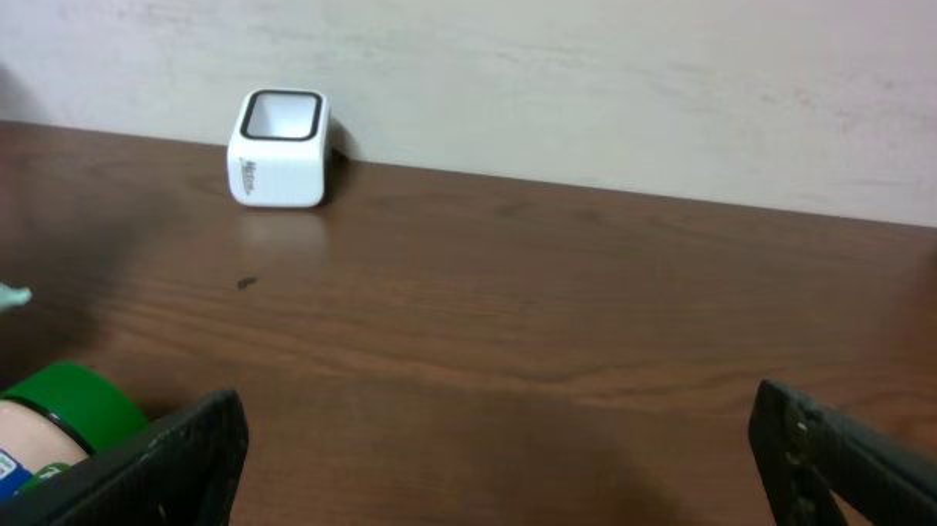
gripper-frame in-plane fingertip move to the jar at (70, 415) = left 17 cm, then down 8 cm
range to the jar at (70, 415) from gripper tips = 21 cm
